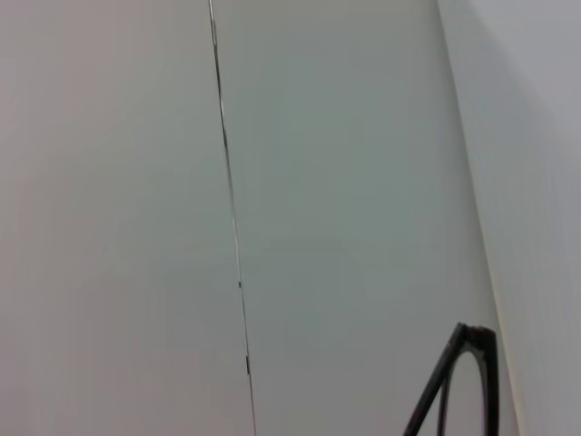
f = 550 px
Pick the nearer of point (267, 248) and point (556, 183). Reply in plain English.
Point (556, 183) is in front.
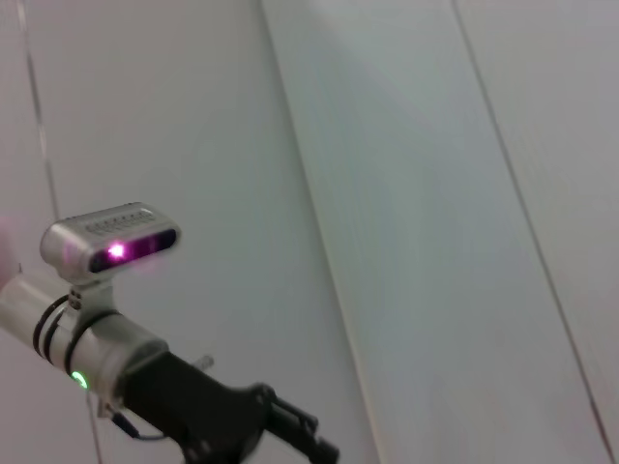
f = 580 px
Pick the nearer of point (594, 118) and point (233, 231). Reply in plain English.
Point (594, 118) is in front.
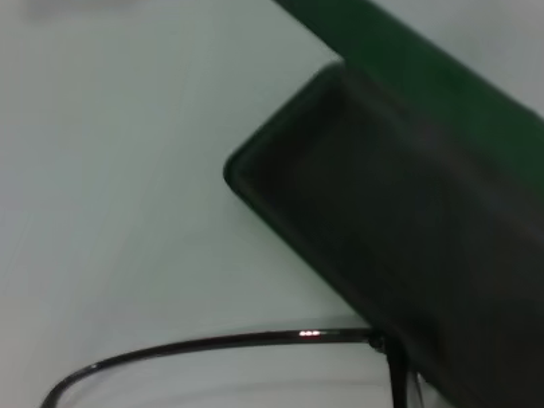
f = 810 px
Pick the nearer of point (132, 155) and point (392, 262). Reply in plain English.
Point (392, 262) is in front.
